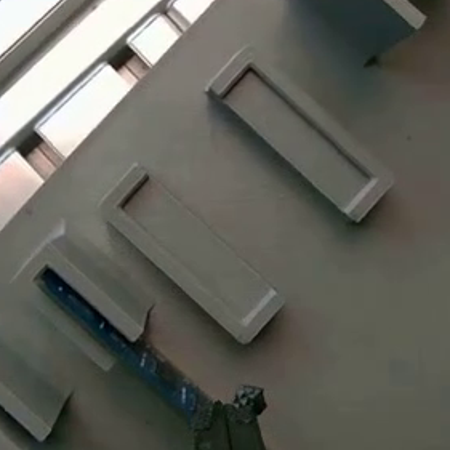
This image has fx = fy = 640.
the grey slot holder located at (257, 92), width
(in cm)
1.8 centimetres
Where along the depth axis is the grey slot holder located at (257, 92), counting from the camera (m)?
0.184 metres
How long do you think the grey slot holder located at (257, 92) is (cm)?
5.8 centimetres
